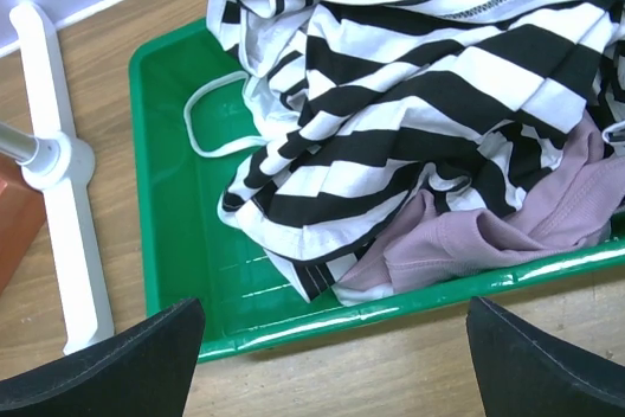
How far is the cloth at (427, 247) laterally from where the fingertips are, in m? Best guess: 0.05 m right.
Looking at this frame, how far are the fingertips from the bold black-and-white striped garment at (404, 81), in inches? That's about 6 in.
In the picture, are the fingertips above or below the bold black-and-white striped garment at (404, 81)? The fingertips appear below the bold black-and-white striped garment at (404, 81) in the picture.
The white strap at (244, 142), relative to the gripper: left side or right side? Going by the photo, left.
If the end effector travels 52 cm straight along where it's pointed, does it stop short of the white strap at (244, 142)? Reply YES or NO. NO
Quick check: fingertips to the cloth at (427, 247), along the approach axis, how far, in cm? 8 cm in the pointing direction.
